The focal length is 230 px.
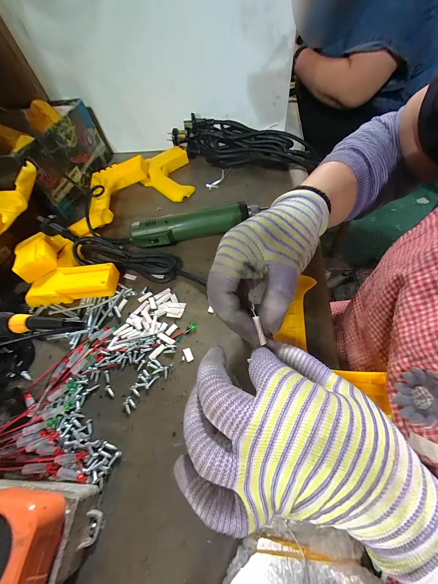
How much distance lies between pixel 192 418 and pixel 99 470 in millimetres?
148

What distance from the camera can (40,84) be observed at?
44.5cm

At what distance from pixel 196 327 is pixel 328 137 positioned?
0.816 m

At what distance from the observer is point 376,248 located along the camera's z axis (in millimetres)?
1181

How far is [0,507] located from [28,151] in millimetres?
441

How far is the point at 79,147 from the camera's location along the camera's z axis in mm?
452

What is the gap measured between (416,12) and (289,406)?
3.106 feet

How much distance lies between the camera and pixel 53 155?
1.290ft

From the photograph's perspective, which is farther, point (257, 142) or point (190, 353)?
point (257, 142)

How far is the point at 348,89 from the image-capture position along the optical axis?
67.5cm

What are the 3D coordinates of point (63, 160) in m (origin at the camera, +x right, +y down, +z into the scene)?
(-0.288, -0.244, 0.420)

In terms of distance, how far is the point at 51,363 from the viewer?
0.910 ft

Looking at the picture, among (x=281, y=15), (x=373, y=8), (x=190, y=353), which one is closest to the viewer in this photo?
(x=190, y=353)

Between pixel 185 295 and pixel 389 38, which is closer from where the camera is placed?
pixel 185 295

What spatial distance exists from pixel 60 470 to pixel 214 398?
191mm

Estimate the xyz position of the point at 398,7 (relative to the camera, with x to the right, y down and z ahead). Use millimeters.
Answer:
(421, -668, 533)

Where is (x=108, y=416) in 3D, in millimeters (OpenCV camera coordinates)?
(-116, 131, 239)

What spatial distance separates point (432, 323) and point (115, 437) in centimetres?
28.2

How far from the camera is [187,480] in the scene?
130 mm

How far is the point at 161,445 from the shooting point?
0.715ft

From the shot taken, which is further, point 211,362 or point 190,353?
point 190,353

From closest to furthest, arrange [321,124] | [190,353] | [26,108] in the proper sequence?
[190,353] → [26,108] → [321,124]

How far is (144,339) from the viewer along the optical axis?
0.280 metres
